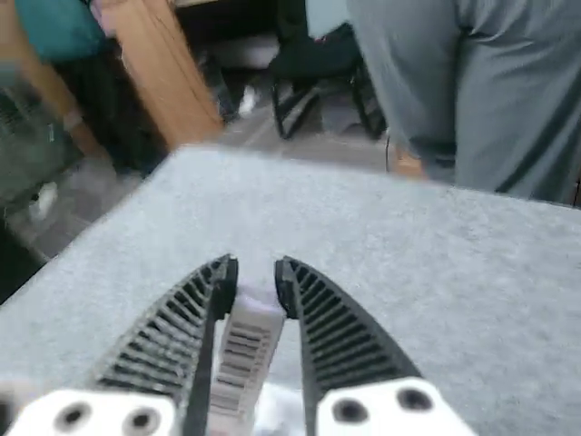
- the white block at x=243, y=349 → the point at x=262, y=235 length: 0.41 m
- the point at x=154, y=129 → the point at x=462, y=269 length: 2.01 m
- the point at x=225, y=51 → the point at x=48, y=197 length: 1.37 m
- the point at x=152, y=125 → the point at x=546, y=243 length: 2.04 m
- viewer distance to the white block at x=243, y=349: 0.13 m
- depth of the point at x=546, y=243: 0.41 m
